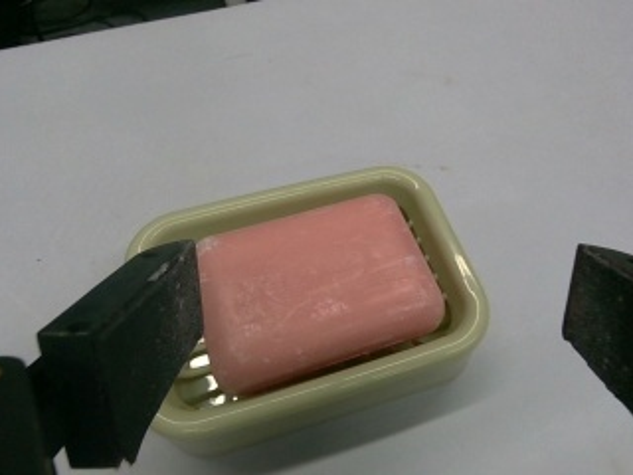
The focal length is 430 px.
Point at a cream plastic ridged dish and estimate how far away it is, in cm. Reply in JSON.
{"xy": [212, 422], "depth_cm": 12.9}
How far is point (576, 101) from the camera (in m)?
0.252
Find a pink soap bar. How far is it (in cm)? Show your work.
Pixel: (321, 291)
Edges: (295, 216), (335, 363)
Size in the image = sqrt((335 - 295)**2 + (363 - 216)**2) = 152 px
True size ~ 5.1 cm
Distance from the camera = focal length * true size / size in the image = 430 * 5.1 / 152 = 14.4 cm
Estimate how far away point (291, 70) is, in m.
0.261
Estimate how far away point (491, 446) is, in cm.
15.6
